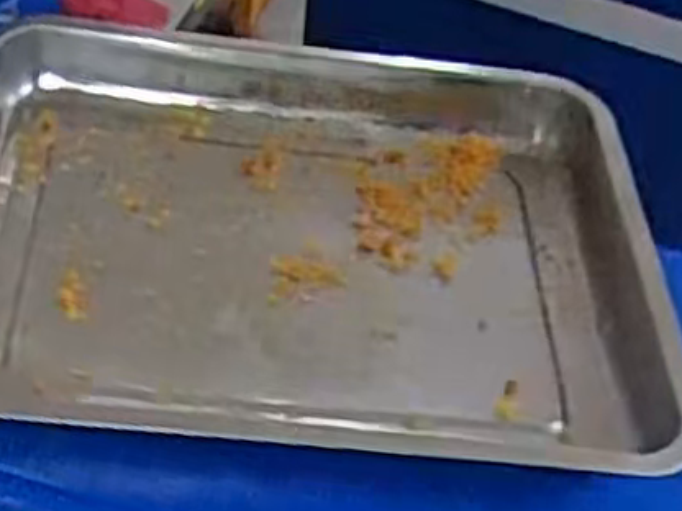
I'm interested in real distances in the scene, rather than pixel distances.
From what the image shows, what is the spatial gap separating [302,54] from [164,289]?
0.19 meters

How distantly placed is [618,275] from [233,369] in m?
0.24

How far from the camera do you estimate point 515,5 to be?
93.9cm

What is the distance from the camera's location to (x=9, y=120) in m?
0.65

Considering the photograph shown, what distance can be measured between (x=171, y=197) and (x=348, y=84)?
141 millimetres

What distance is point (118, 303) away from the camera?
583 millimetres

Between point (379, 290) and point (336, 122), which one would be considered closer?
point (379, 290)

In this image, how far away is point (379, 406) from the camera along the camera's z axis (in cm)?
57.1

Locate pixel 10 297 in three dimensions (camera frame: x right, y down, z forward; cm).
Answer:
(-17.5, 2.2, 56.8)

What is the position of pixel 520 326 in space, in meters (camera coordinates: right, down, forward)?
(0.100, 0.040, 0.626)

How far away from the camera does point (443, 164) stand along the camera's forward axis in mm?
697

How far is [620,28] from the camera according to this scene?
0.92m

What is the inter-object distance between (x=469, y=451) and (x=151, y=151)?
0.28m

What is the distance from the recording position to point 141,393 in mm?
549

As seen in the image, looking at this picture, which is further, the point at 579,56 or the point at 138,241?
the point at 579,56

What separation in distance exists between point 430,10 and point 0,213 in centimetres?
51.0

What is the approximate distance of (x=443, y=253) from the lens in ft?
2.14

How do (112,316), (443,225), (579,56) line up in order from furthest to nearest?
(579,56) > (443,225) > (112,316)

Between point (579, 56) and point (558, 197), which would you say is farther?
point (579, 56)

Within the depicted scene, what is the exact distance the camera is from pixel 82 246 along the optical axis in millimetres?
604

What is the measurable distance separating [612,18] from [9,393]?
60.1 cm

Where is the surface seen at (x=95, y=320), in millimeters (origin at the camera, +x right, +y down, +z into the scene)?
(-130, 34, 574)

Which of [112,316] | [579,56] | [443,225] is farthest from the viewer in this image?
[579,56]
